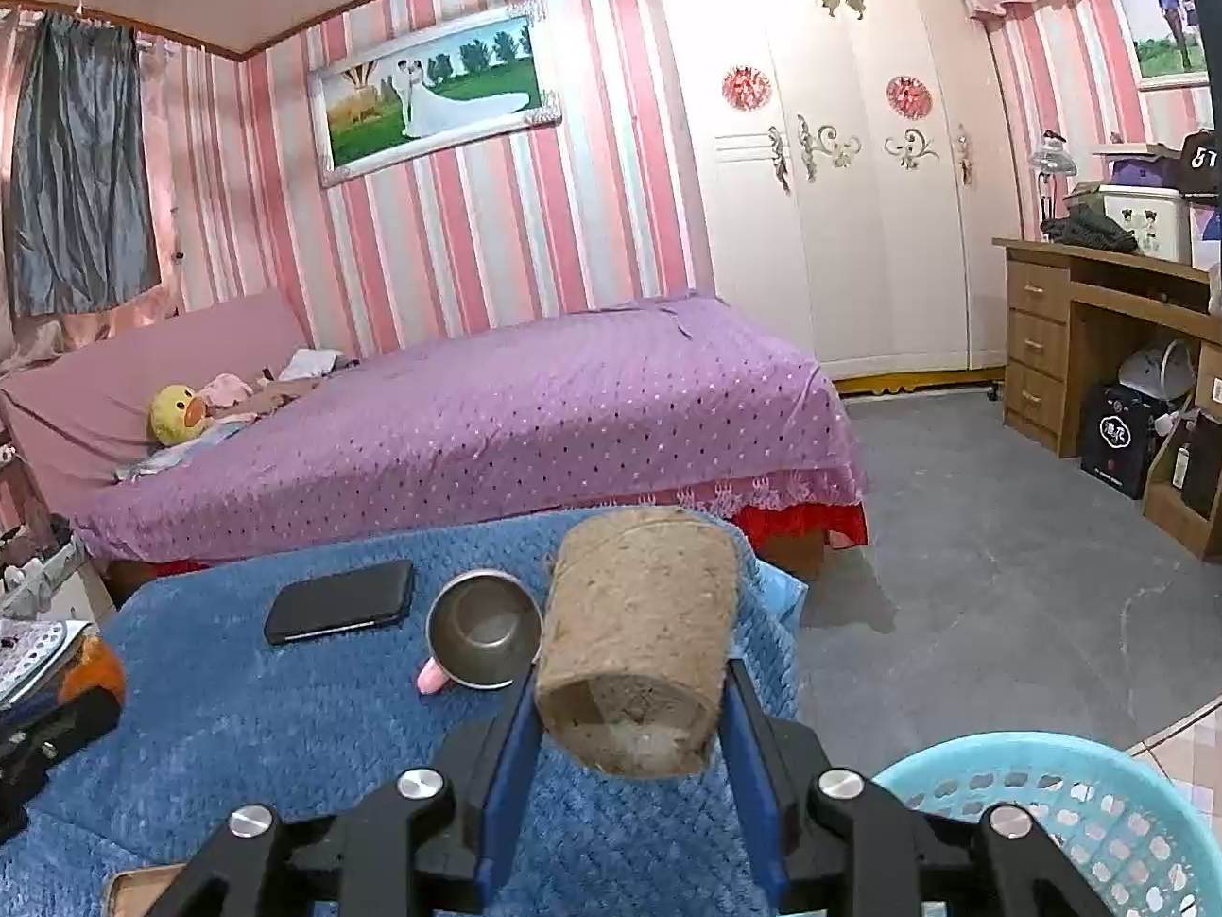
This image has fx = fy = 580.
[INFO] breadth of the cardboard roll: 0.039 m
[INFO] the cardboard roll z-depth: 0.105 m
